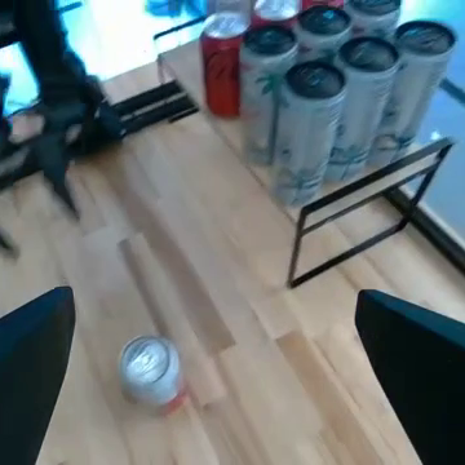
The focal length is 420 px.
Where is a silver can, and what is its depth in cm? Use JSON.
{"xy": [269, 45], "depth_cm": 41.3}
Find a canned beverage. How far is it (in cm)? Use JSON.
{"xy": [368, 56], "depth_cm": 38.7}
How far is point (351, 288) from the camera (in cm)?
58.1
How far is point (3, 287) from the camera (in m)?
0.64
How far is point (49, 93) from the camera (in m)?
0.67
